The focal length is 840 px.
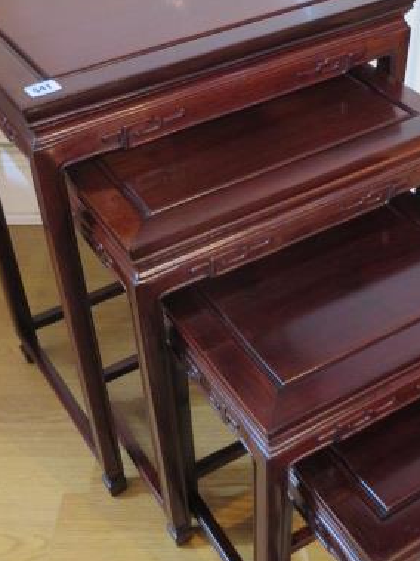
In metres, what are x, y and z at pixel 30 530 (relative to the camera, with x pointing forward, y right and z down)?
(1.31, -0.28, 0.38)

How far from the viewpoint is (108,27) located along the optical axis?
1017mm

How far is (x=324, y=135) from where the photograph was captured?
102 centimetres

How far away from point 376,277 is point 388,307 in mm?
54

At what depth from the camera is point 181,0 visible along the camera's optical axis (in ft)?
3.51

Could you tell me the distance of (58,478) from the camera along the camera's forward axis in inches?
54.4

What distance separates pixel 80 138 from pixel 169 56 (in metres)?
0.14

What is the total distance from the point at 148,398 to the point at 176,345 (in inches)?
3.3

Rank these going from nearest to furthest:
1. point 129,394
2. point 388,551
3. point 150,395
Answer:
point 388,551, point 150,395, point 129,394

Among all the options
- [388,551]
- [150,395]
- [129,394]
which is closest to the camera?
[388,551]

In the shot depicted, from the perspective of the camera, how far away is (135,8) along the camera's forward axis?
1.06 metres

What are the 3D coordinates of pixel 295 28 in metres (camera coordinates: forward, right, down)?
(0.99, 0.10, -0.30)

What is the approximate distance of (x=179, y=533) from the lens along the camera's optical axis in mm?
1255

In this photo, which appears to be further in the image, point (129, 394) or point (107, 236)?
point (129, 394)

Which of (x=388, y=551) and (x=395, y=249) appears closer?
(x=388, y=551)

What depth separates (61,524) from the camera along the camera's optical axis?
4.31 ft

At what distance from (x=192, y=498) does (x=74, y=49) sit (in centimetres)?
66

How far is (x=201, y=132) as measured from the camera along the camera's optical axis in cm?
104

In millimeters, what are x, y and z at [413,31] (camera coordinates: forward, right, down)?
(1558, 382, -467)

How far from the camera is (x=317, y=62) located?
40.4 inches

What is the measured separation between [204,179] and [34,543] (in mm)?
664

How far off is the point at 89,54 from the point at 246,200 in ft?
0.82
